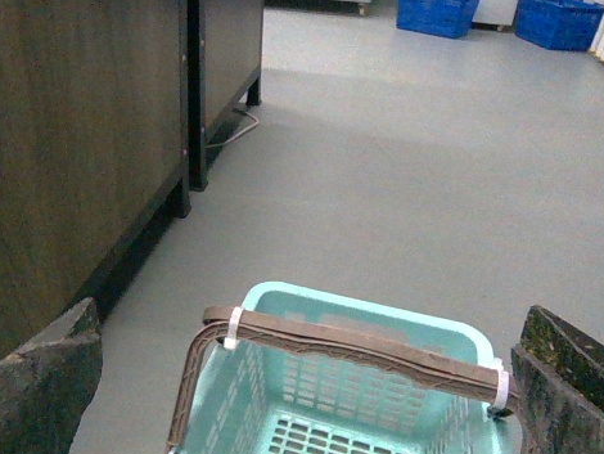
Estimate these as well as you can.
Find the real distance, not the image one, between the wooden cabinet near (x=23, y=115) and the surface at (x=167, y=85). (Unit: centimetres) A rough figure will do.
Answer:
43
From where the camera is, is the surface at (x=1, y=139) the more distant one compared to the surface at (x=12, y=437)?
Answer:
Yes.
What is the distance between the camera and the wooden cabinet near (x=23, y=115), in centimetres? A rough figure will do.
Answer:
49
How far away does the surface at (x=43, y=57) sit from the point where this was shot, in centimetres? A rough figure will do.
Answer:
51
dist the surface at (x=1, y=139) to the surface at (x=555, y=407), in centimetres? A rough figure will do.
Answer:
51
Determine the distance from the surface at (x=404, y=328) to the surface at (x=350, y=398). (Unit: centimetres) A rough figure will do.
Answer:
16
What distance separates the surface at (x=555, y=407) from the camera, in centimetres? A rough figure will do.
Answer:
9
